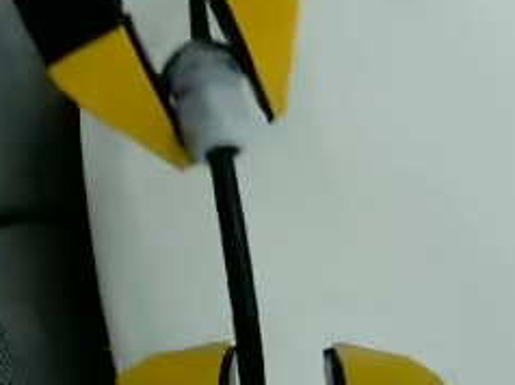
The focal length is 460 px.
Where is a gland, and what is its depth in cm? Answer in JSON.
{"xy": [206, 98], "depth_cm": 11.4}
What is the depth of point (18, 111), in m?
0.22
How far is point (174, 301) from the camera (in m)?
0.20
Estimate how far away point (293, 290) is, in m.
0.21
